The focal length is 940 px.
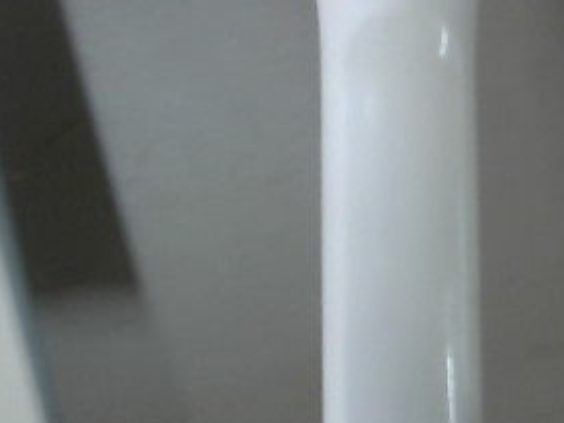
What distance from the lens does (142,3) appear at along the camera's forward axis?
0.948 feet

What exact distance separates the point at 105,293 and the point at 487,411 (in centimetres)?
14.3

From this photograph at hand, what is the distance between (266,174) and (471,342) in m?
0.17

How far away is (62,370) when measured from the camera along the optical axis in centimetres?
35.3

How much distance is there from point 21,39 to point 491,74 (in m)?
0.15

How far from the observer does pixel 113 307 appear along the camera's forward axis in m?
0.34

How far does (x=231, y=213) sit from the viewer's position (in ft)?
1.04

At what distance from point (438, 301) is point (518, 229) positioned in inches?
6.97

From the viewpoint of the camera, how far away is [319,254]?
0.32 m

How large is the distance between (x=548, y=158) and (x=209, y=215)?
0.370 feet

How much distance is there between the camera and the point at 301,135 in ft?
0.99

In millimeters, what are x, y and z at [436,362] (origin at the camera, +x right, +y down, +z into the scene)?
(23, 22, 141)

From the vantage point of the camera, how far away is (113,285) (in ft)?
1.10

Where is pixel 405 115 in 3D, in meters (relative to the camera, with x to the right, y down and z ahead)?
(0.018, -0.014, 0.140)

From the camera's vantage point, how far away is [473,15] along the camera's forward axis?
0.14 metres

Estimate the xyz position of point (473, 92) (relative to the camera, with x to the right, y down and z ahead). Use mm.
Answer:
(30, -18, 145)

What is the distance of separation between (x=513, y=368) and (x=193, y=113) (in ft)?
0.47

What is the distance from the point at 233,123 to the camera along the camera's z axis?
0.994ft
